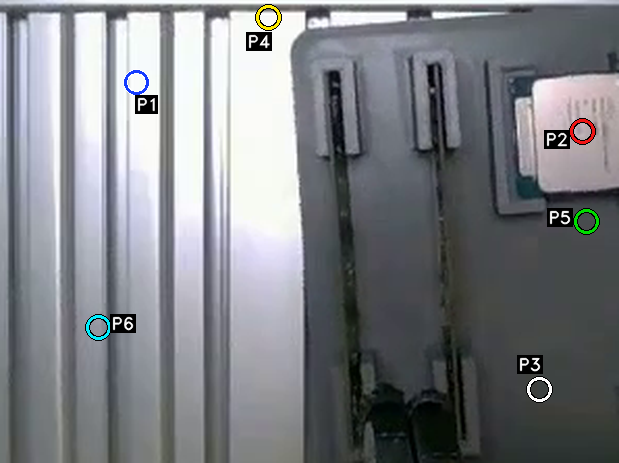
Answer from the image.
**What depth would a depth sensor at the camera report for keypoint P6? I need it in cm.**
32.8

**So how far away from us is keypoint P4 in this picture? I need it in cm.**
31.4

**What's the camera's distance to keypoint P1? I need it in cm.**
31.9

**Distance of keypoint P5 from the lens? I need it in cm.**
30.4

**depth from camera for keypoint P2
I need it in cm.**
28.9

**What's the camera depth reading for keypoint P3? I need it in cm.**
31.0

